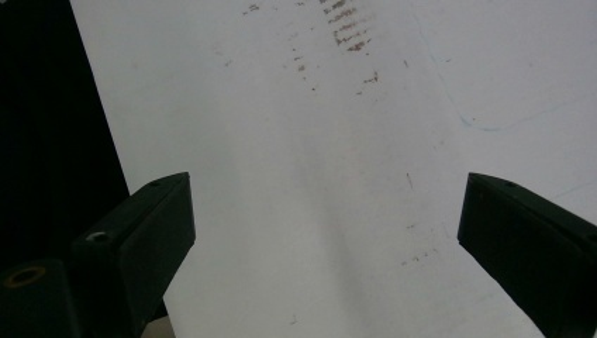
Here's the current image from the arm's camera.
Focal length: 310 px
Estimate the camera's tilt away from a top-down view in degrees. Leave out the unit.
5
